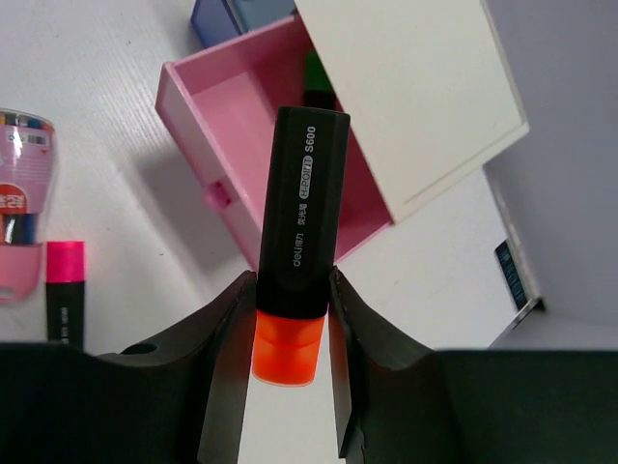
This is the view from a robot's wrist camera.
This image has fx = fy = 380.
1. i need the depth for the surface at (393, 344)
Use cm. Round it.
~8cm
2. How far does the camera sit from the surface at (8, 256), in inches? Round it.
~10in
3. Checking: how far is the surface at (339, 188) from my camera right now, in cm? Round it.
~14cm
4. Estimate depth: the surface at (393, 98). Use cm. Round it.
~26cm
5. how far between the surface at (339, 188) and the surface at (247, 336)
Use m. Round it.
~0.06m
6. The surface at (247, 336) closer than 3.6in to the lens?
no
